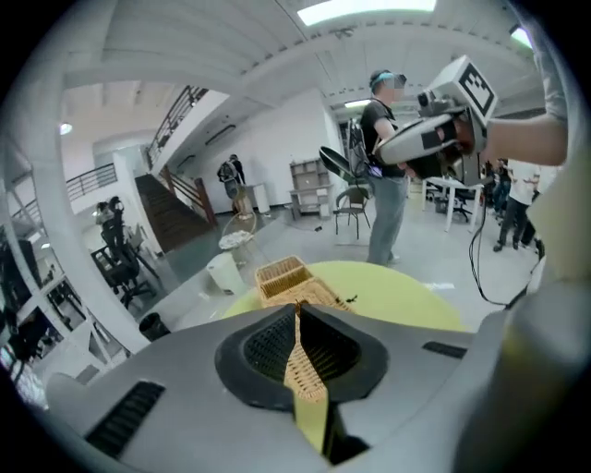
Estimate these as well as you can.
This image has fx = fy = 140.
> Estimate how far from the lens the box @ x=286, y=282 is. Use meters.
0.337 m.
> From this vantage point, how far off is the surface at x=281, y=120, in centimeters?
265.4 cm.
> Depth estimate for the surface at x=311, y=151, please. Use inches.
110.5 in.
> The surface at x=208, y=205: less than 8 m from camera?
Yes.
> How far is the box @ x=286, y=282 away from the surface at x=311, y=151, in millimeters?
3198 mm.
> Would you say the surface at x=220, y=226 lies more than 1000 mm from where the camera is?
Yes.
